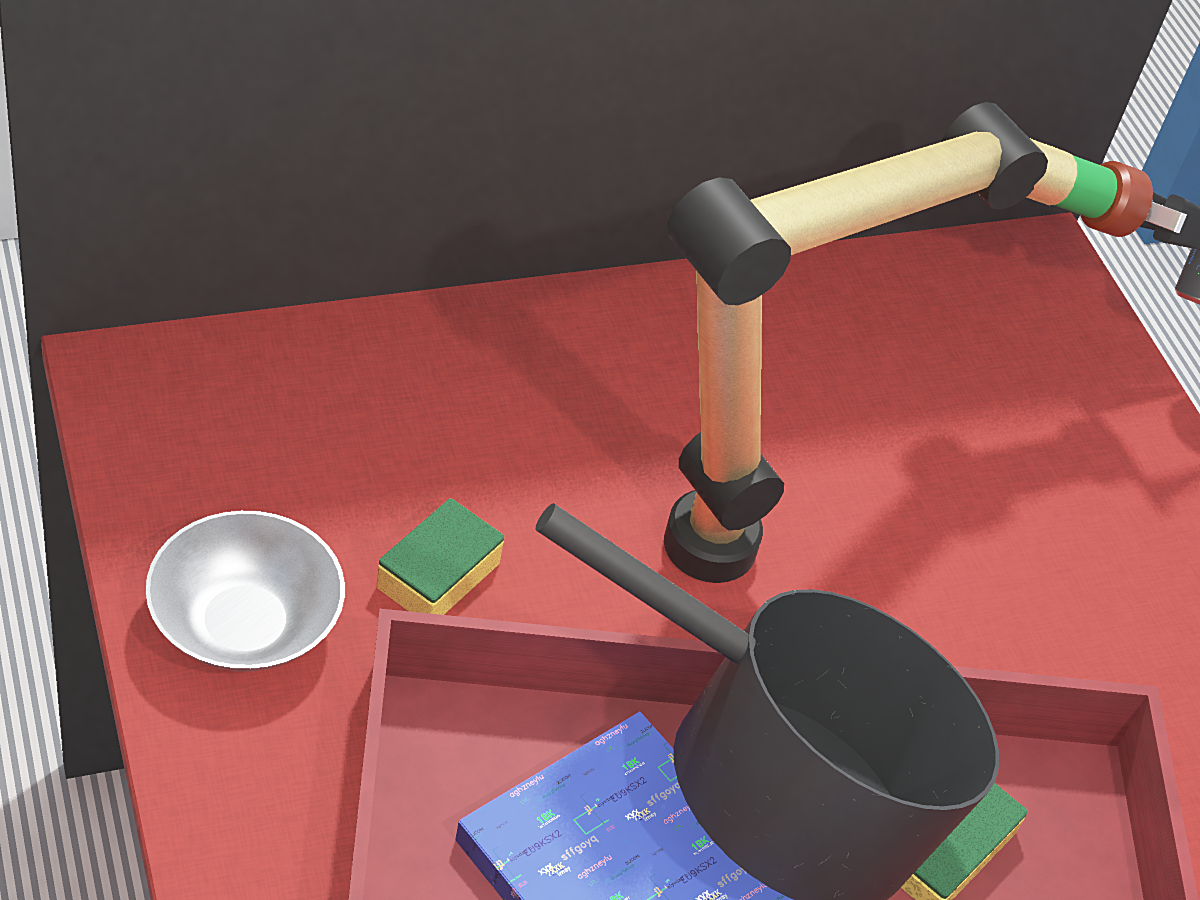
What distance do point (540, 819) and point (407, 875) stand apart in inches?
4.04

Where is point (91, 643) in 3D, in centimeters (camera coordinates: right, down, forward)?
(-51.7, 19.7, 213.6)

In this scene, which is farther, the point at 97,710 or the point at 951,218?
the point at 97,710

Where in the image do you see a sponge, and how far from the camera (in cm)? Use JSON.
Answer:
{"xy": [440, 560], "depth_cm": 164.5}

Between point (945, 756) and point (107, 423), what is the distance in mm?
732

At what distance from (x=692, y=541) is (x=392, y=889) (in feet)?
1.265

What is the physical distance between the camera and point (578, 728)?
160.2cm

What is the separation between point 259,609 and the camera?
162.9cm

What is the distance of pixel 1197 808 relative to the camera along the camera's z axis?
5.383 ft

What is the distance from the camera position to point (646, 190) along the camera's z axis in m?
1.878

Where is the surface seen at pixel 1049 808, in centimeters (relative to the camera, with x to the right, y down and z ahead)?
(34.6, 27.6, 161.7)

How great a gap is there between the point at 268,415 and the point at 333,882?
443mm

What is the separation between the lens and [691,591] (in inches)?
67.25

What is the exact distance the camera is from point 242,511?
1.639 metres

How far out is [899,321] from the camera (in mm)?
1951

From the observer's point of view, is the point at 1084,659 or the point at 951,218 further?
the point at 951,218

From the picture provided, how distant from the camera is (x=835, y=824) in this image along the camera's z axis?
138.6 cm
